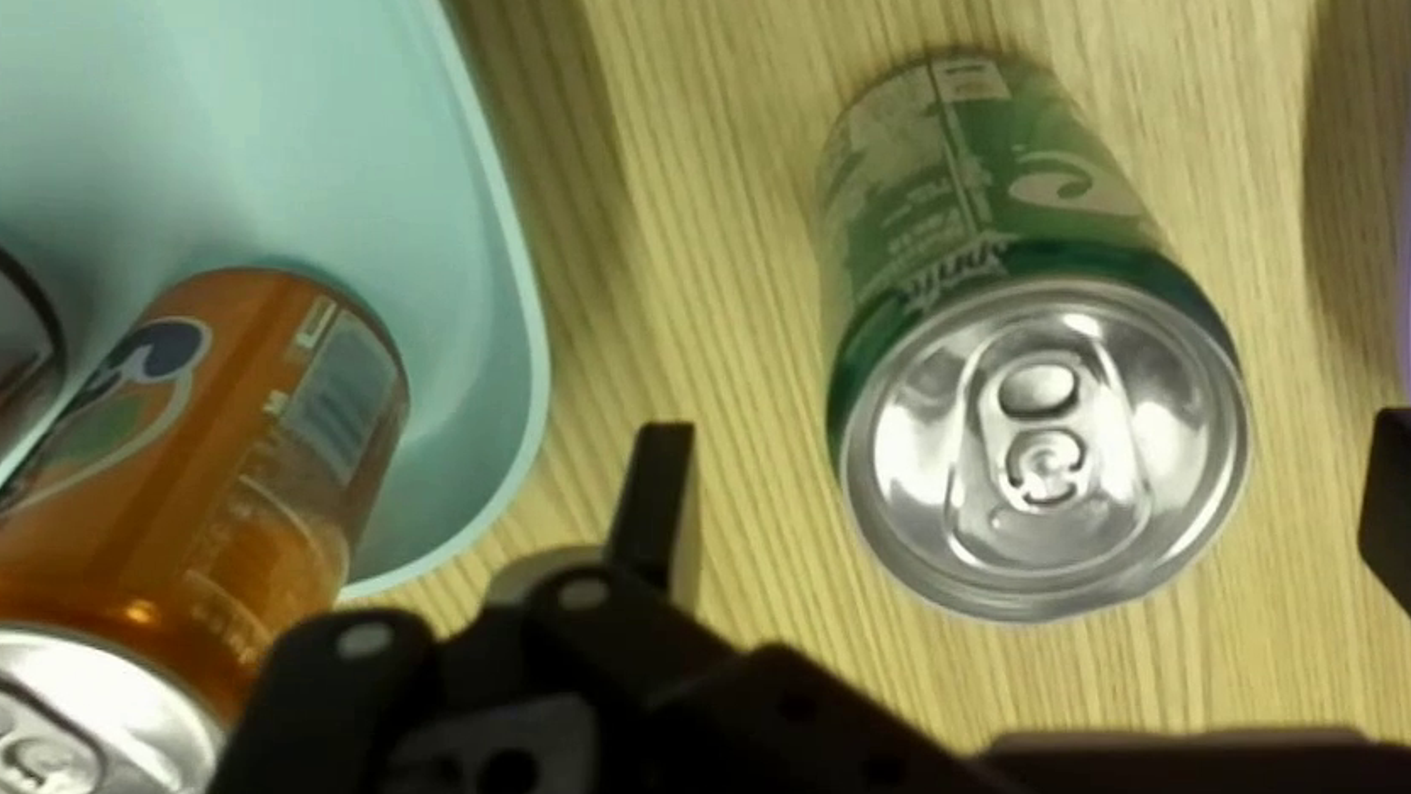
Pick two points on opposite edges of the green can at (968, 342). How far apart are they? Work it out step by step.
True size: about 4.8 cm
Opposite edges: (830, 375), (1199, 288)
Size in pixels = sqrt((1199 - 830)^2 + (375 - 288)^2) = 379 px
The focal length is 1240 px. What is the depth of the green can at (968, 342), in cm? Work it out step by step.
Depth = focal length * true size / size in pixels = 1240 * 4.8 / 379 = 15.7 cm
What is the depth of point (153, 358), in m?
0.221
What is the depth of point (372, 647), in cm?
10.7
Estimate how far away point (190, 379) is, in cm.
21.5
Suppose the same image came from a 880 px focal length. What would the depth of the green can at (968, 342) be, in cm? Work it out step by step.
Depth = focal length * true size / size in pixels = 880 * 4.8 / 379 = 11.1 cm
